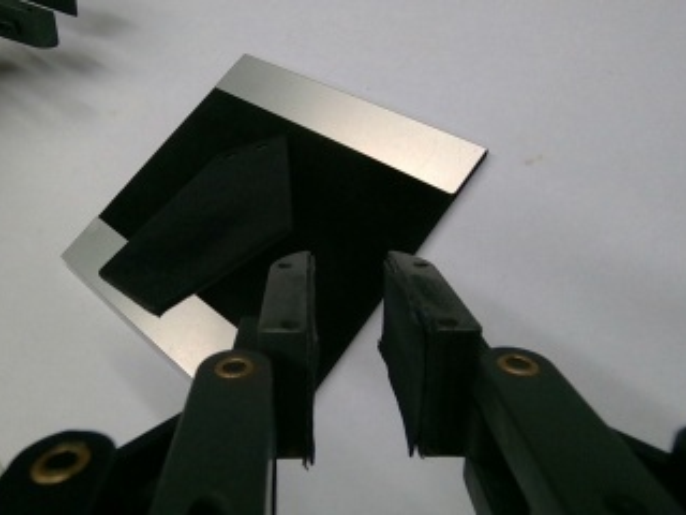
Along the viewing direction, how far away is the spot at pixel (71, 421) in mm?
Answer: around 203 millimetres
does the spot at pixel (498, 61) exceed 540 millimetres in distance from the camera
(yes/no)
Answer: no
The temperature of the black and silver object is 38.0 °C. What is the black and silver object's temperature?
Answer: 38.0 °C
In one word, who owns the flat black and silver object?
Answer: Unknown
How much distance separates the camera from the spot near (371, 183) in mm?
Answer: around 220 millimetres
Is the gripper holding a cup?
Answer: No, it isn't.
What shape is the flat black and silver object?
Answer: Roughly square
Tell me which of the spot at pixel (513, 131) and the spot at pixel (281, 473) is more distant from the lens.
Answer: the spot at pixel (513, 131)
